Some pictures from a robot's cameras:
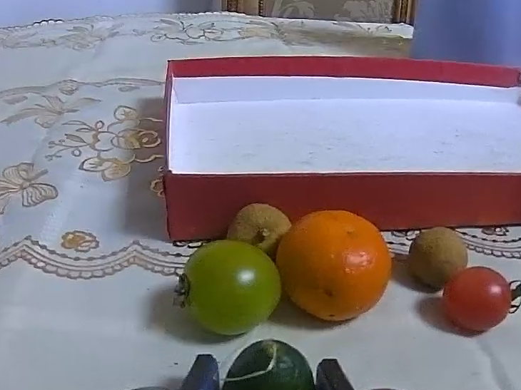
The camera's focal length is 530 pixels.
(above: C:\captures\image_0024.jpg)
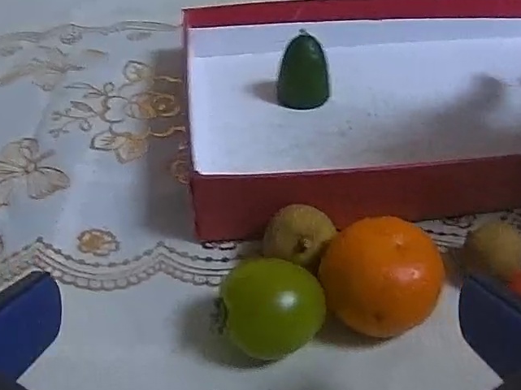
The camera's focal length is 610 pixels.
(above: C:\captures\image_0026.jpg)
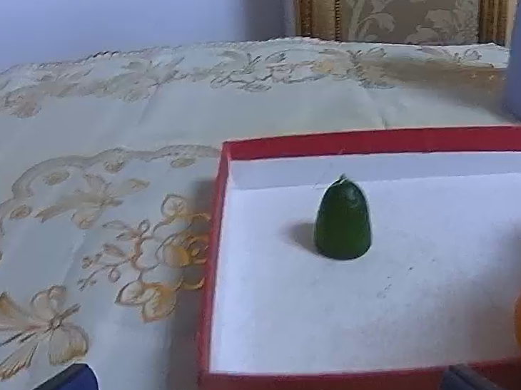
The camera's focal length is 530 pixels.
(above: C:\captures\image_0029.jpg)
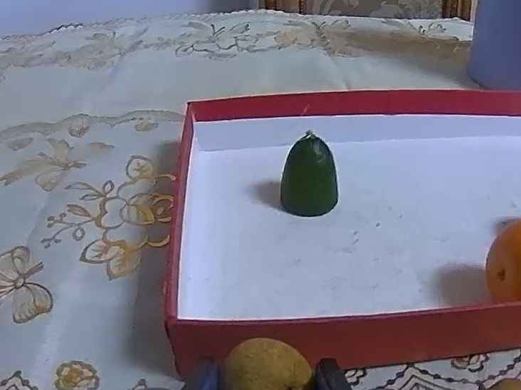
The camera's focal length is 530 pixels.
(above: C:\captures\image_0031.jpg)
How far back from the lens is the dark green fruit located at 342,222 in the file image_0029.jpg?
Maybe 26.9 cm.

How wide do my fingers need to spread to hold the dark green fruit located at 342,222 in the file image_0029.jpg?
2.9 cm wide.

